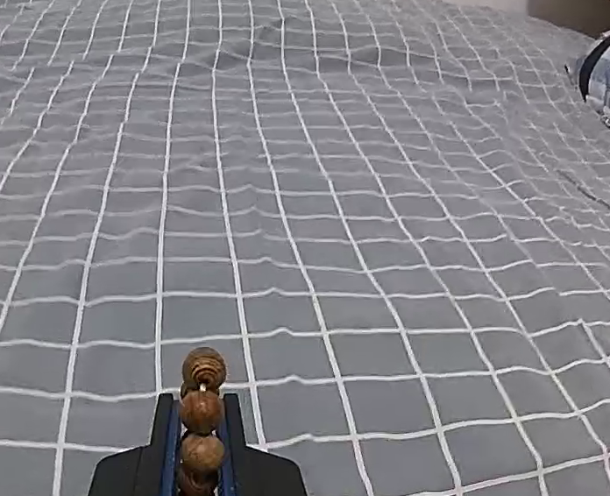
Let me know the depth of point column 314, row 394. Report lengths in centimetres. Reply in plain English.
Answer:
Along the camera's viewing axis, point column 314, row 394 is 27.9 centimetres out.
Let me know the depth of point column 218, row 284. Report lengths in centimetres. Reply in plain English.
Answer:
Along the camera's viewing axis, point column 218, row 284 is 34.1 centimetres out.
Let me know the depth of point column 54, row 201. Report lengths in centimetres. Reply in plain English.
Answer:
Along the camera's viewing axis, point column 54, row 201 is 40.6 centimetres out.
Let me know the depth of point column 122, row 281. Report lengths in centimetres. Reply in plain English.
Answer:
Along the camera's viewing axis, point column 122, row 281 is 33.0 centimetres out.
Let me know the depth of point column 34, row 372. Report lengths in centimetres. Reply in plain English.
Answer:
Along the camera's viewing axis, point column 34, row 372 is 25.8 centimetres out.
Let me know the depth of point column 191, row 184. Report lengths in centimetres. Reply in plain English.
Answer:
Along the camera's viewing axis, point column 191, row 184 is 45.6 centimetres out.
